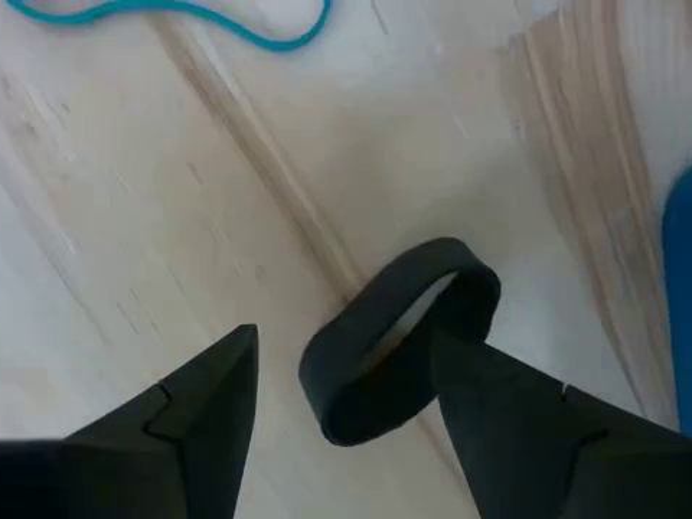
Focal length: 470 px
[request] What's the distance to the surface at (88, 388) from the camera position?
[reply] Its depth is about 12.1 cm.
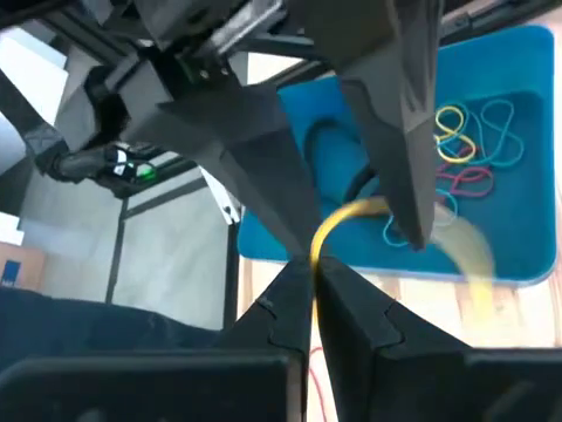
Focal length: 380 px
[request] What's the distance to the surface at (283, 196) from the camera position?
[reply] Its depth is about 13.3 cm.
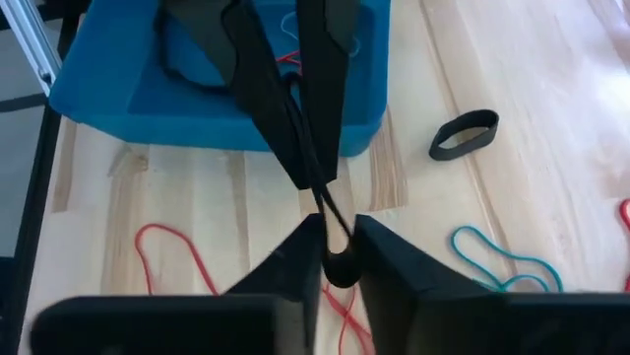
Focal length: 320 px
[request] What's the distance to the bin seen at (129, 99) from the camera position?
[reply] Its depth is about 31.1 cm.
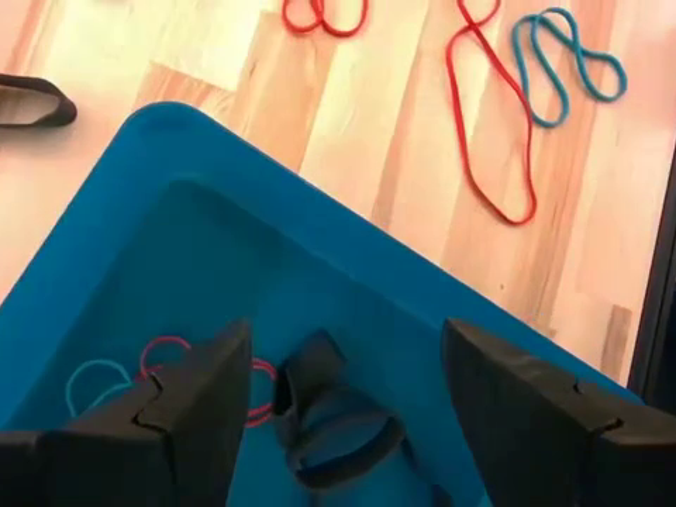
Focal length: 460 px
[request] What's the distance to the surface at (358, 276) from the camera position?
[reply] Its depth is about 23.8 cm.
